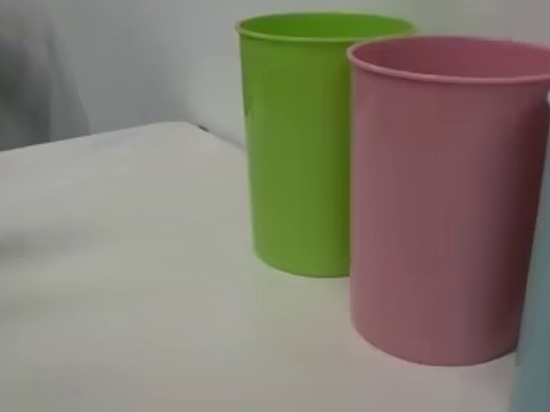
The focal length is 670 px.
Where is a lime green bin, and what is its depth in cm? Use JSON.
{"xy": [296, 82], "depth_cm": 55.3}
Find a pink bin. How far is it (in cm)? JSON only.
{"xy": [445, 161], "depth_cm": 43.6}
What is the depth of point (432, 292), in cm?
48.7
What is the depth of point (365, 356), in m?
0.528
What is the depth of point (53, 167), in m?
0.908
